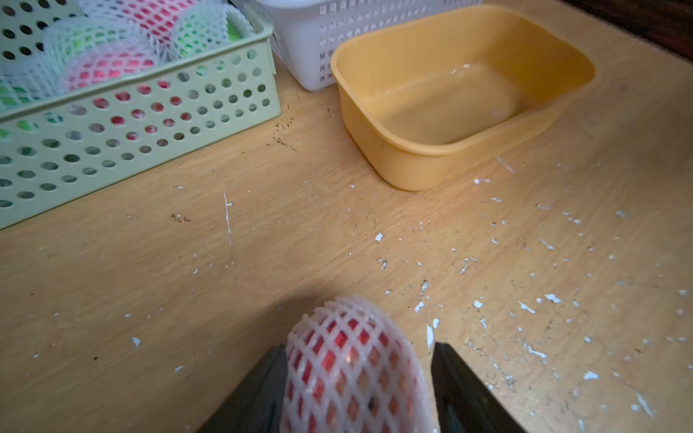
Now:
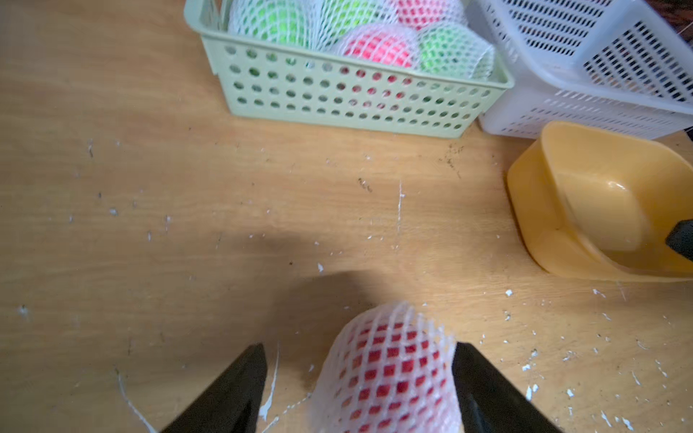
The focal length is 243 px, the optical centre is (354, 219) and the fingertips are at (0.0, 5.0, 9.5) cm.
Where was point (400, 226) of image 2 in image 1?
[232, 238]
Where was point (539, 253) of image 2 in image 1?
[396, 180]
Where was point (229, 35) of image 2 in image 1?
out of view
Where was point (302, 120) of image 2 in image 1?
[89, 189]
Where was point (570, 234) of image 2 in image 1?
[398, 149]
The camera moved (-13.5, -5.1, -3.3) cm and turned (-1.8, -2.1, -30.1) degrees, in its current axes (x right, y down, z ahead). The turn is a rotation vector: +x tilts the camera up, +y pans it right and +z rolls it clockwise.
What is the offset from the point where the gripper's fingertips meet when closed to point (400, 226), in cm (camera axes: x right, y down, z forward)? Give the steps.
Match in image 1: (232, 238)
Lens distortion: small
With the camera's turn undone = (232, 238) rotated by (1.8, 2.1, 30.1) degrees = (251, 170)
Parallax in x = 251 − 400 = -149 px
Pixels from centre = 251 − 354 = -103 px
Depth = (focal length × move right − pixels from centre × move ahead) / parallax = (243 × (-13.5) − (-103) × (-3.3)) / (-149) = (-3280.5 − 339.9) / (-149) = -3620.4 / (-149) = 24.3 cm
Right of the camera = (x − centre x) × depth / focal length = (400 − 354) × 24.3 / 243 = 4.6 cm
Down from the camera = (y − centre y) × depth / focal length = (226 − 219) × 24.3 / 243 = 0.7 cm
From the fingertips = (right, down, depth) − fingertips = (4.6, 0.7, 24.3) − (0.0, 5.0, 9.5) = (4.6, -4.3, 14.8) cm
Between the fingers? no
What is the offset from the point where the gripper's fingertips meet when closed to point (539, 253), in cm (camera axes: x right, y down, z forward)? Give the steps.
Match in image 1: (396, 180)
Lens distortion: small
With the camera's turn undone = (396, 180) rotated by (1.8, 2.1, 30.1) degrees = (421, 201)
Parallax in x = 421 − 539 = -118 px
Pixels from centre = 421 − 354 = 67 px
Depth = (focal length × move right − pixels from centre × move ahead) / parallax = (243 × (-13.5) − 67 × (-3.3)) / (-118) = (-3280.5 − (-221.1)) / (-118) = -3059.4 / (-118) = 25.9 cm
Right of the camera ≈ 19.6 cm
Down from the camera ≈ 3.4 cm
From the fingertips = (right, down, depth) − fingertips = (19.6, 3.4, 25.9) − (0.0, 5.0, 9.5) = (19.6, -1.6, 16.4) cm
Between the fingers? no
